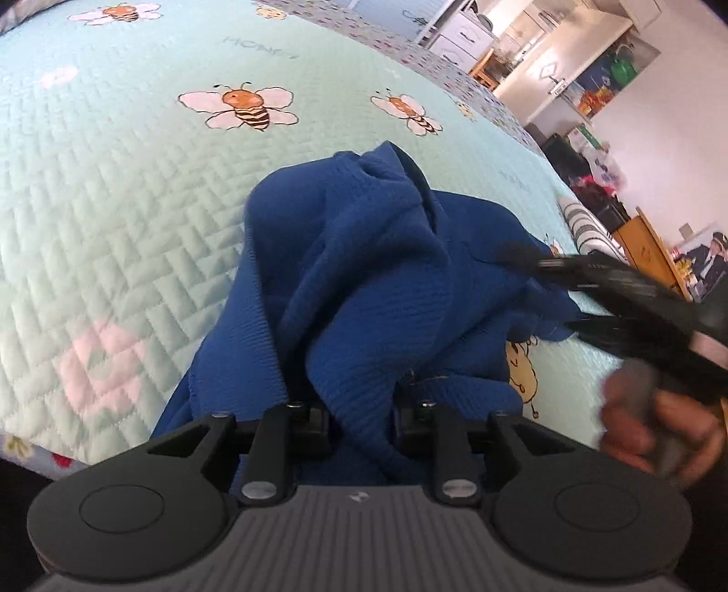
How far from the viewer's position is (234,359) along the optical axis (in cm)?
12.5

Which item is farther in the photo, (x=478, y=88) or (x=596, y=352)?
(x=478, y=88)

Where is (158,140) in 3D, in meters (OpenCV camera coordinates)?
(-0.166, -0.141, 0.221)

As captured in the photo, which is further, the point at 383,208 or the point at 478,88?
the point at 478,88

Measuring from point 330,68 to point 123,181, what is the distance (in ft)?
1.461

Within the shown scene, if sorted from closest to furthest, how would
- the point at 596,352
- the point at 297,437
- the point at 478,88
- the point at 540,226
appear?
the point at 297,437 → the point at 596,352 → the point at 540,226 → the point at 478,88

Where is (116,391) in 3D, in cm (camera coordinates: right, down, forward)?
(-11.7, 4.0, 13.0)

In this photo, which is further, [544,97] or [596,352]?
[544,97]

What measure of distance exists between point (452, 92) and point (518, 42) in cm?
297.1

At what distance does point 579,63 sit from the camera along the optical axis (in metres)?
1.704

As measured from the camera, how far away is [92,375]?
0.414 feet

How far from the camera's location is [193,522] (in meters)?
0.047

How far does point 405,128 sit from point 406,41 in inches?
42.44

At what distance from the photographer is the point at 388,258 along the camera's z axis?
0.132 m

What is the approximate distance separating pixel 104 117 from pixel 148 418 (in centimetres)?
26.2

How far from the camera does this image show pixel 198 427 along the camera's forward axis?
84 mm

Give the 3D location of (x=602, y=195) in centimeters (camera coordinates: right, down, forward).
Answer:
(137.6, -64.3, 146.4)

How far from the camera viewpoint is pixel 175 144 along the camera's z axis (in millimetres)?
229

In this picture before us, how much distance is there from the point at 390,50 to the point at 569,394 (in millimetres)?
1031

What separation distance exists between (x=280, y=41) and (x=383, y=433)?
0.637m

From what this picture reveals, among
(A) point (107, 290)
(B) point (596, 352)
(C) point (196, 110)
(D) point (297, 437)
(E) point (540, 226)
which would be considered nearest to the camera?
(D) point (297, 437)

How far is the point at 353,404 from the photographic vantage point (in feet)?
0.368

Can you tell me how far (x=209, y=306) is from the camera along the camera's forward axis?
182 millimetres
